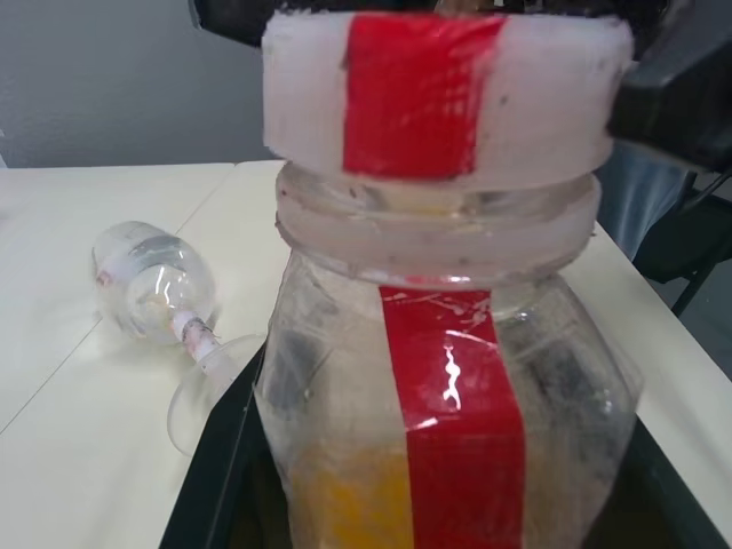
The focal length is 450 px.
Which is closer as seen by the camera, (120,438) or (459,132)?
(459,132)

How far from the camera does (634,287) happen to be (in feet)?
1.055

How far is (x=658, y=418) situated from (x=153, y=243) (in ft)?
0.958

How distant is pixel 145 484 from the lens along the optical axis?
0.210 m

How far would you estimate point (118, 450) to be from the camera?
0.743 feet

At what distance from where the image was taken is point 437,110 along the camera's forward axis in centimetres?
6.2

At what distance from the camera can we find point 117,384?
260 millimetres

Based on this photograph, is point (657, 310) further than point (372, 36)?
Yes

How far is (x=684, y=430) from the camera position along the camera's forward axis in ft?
0.741

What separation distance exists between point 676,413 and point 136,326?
29.4 cm

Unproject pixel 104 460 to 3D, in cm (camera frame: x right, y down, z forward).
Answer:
(-13.0, 9.1, 22.2)

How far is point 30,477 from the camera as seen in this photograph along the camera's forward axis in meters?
0.217

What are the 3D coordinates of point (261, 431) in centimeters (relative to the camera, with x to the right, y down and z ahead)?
(-1.5, 2.2, 6.3)

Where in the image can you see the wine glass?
(161, 287)

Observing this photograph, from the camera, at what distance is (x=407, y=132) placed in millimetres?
64
